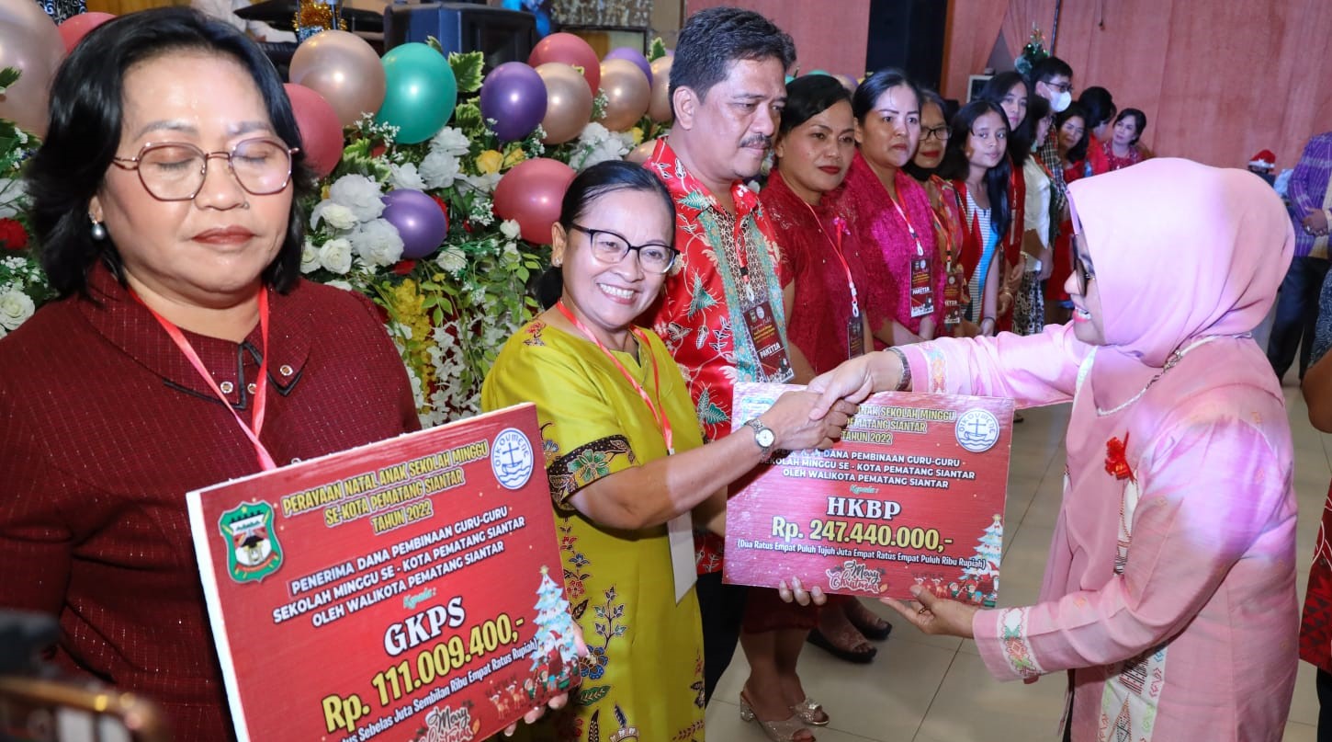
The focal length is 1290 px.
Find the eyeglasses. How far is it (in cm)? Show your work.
Pixel: (193, 168)
Edge pixels: (118, 166), (290, 165)
Span in pixels = sqrt((290 - 118)**2 + (166 - 165)**2) = 172 px
Physical span ~ 14.2 cm
Depth = focal length * physical span / span in pixels = 1290 * 14.2 / 172 = 106.5 cm
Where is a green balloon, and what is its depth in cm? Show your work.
Pixel: (417, 92)
Edge pixels: (416, 142), (417, 43)
Span in pixels = sqrt((417 - 416)**2 + (142 - 43)**2) = 99 px
Physical span ~ 17.1 cm
Depth = focal length * physical span / span in pixels = 1290 * 17.1 / 99 = 222.8 cm
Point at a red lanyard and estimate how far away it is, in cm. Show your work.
Pixel: (213, 385)
Edge pixels: (132, 292), (276, 468)
Span in pixels = sqrt((276 - 132)**2 + (468 - 292)**2) = 227 px
Physical span ~ 19.3 cm
Depth = focal length * physical span / span in pixels = 1290 * 19.3 / 227 = 109.7 cm
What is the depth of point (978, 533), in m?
1.468
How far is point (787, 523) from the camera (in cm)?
150.5
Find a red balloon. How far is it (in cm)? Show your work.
Pixel: (316, 128)
Edge pixels: (301, 85), (331, 172)
Span in pixels = sqrt((331 - 301)**2 + (172 - 85)**2) = 92 px
Physical span ~ 13.4 cm
Depth = focal length * physical span / span in pixels = 1290 * 13.4 / 92 = 187.9 cm
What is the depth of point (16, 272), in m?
1.563
